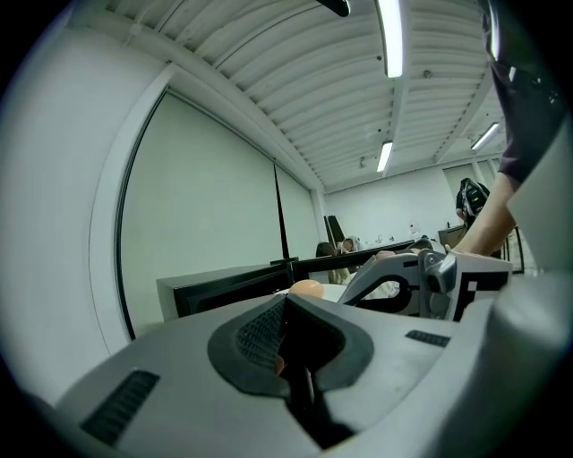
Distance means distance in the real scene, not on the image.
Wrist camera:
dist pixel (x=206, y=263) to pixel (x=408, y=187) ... 17.2 feet
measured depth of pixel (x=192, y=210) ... 2.9 feet
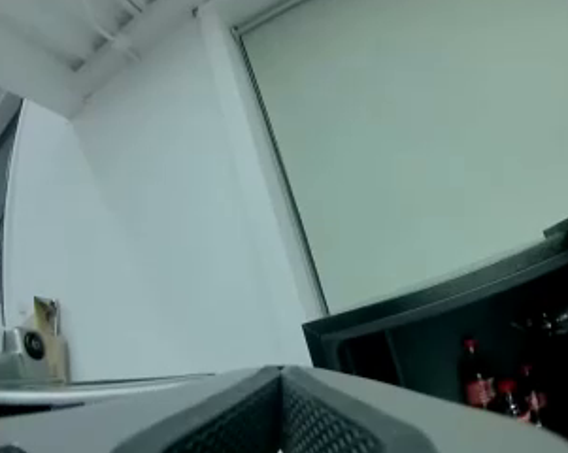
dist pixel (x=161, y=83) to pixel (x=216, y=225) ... 3.0 feet
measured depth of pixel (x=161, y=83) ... 4.4 feet
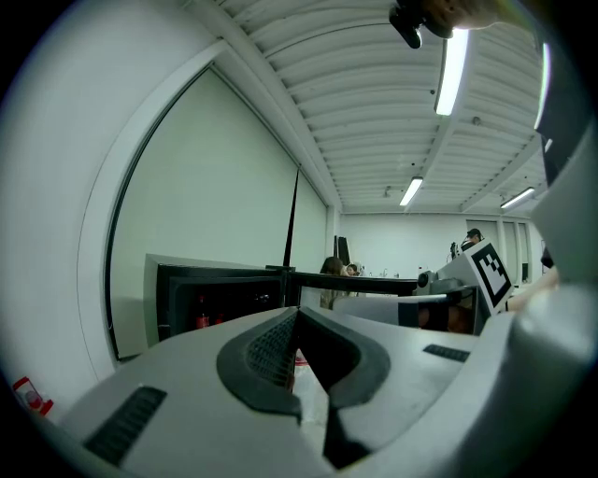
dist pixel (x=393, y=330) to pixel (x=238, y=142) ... 5.1 feet
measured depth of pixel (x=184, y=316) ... 1.5 feet
